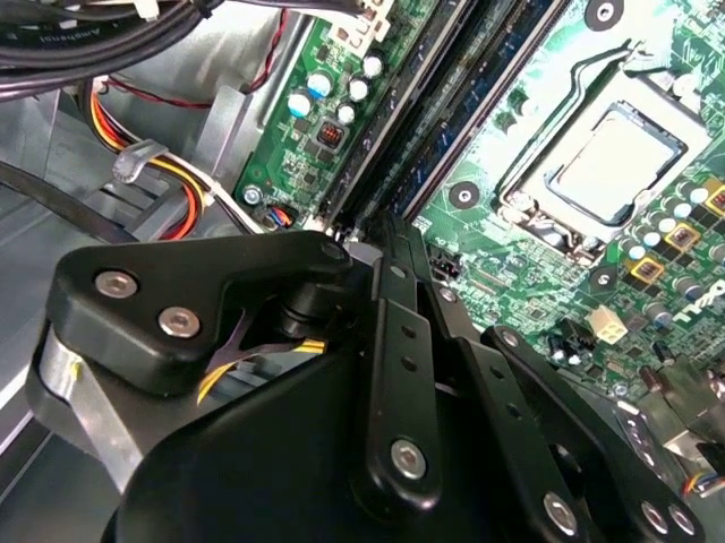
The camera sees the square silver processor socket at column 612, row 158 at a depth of 0.164 m.
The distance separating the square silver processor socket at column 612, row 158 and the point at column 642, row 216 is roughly 0.031 m.
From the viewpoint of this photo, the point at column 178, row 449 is 0.058 m away.
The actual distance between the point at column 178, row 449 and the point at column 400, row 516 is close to 0.031 m.
